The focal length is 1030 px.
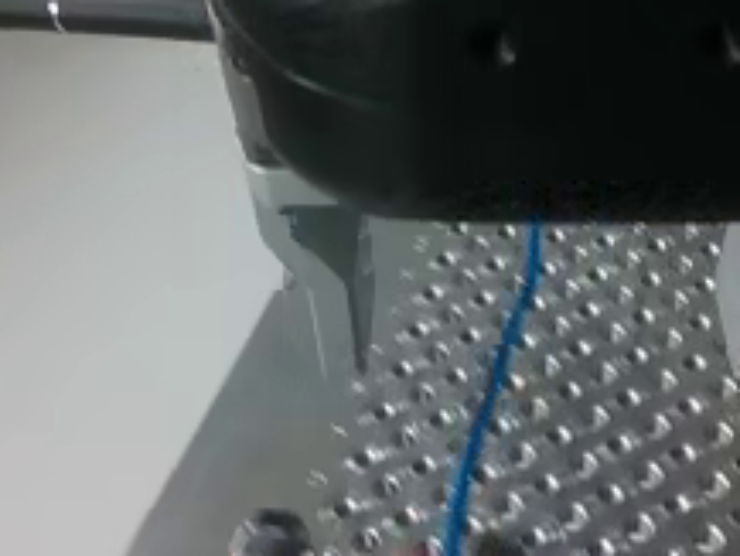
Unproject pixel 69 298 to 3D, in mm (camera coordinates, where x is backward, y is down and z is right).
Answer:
(-1514, 29, -421)

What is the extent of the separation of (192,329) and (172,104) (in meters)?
0.561

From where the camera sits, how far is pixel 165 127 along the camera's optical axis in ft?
5.878

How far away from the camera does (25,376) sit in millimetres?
1418

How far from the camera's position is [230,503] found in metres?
0.336

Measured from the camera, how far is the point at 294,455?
34.6 centimetres

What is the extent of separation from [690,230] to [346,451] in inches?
6.40

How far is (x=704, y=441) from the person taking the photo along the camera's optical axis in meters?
0.323

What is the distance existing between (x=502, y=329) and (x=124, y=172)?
1425 mm

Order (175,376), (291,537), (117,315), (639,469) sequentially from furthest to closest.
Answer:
(117,315)
(175,376)
(639,469)
(291,537)

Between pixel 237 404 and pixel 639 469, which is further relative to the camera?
pixel 237 404

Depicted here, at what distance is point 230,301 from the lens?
145.9cm

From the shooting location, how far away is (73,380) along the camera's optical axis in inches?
55.07

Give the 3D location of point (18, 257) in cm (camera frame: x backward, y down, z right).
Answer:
(-159.4, -3.0, -51.5)

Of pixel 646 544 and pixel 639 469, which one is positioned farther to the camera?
pixel 639 469

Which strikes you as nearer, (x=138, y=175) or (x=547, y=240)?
(x=547, y=240)

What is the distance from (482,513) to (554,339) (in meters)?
0.078

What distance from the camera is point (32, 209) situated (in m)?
1.679

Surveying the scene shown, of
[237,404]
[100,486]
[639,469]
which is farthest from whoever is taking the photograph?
[100,486]

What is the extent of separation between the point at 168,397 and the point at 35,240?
415mm

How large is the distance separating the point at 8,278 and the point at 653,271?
1.335 meters

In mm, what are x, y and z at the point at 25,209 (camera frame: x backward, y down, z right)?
(-1681, -106, -533)

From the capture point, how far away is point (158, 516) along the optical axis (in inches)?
13.25
